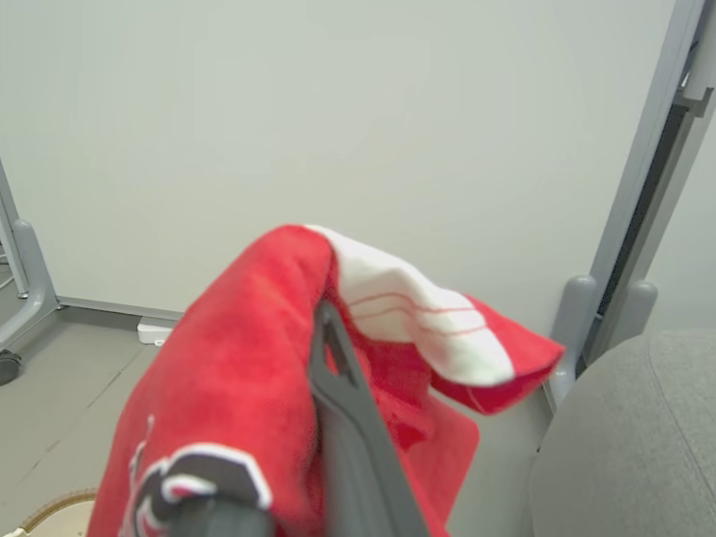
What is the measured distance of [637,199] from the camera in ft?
2.14

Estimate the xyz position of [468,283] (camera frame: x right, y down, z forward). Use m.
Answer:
(0.167, 0.024, 0.740)

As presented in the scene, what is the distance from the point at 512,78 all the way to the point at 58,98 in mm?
653

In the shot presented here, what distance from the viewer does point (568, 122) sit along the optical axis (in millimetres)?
615

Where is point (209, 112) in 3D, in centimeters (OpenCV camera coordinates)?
(-21.5, -22.5, 66.3)

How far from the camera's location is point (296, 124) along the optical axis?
0.66 m

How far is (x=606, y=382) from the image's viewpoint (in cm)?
42.3

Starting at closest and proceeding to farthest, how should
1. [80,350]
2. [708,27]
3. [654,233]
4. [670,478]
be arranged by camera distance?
1. [670,478]
2. [708,27]
3. [654,233]
4. [80,350]

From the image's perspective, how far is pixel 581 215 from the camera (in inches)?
26.39

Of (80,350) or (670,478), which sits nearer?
(670,478)

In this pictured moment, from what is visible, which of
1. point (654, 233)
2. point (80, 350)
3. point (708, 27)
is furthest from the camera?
point (80, 350)

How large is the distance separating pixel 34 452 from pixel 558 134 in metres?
0.87

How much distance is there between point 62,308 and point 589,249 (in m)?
1.02

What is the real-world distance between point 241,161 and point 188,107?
0.349 feet

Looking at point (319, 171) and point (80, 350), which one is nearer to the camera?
point (319, 171)

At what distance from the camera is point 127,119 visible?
0.68m

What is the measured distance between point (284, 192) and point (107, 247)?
1.185 ft

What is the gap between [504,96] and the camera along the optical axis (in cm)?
60.9

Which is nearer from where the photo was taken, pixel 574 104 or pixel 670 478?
pixel 670 478

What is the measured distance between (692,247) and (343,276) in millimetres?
735

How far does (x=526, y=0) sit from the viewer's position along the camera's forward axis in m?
0.56

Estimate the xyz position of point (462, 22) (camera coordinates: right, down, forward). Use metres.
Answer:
(0.122, -0.290, 0.576)

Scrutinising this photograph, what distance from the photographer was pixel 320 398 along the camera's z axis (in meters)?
0.07
